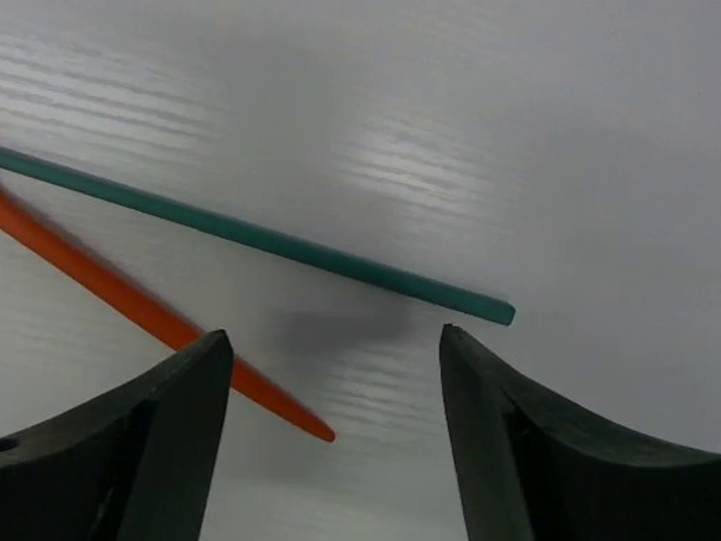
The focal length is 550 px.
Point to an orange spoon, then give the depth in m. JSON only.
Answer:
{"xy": [73, 261], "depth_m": 0.170}

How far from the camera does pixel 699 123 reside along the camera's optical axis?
18.8 centimetres

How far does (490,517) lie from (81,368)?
0.476ft

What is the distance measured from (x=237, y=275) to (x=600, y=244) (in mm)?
125

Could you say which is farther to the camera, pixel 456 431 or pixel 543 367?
pixel 543 367

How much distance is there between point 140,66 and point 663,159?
0.174m

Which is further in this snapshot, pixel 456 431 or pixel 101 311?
pixel 101 311

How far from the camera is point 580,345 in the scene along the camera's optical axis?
199mm

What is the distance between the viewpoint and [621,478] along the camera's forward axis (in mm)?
49

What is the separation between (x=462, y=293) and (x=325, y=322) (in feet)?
0.156

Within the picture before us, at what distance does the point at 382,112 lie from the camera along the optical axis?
176 mm

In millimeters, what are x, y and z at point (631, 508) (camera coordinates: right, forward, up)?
(24, 50, -21)

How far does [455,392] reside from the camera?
124 mm

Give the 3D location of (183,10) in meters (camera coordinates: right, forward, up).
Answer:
(-0.054, 0.165, 0.079)

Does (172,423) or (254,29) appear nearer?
(172,423)

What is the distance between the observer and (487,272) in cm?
19.0

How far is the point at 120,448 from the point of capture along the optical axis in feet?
0.249

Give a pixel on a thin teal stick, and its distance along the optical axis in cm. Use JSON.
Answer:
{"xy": [226, 230], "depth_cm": 17.6}

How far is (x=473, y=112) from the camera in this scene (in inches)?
7.05
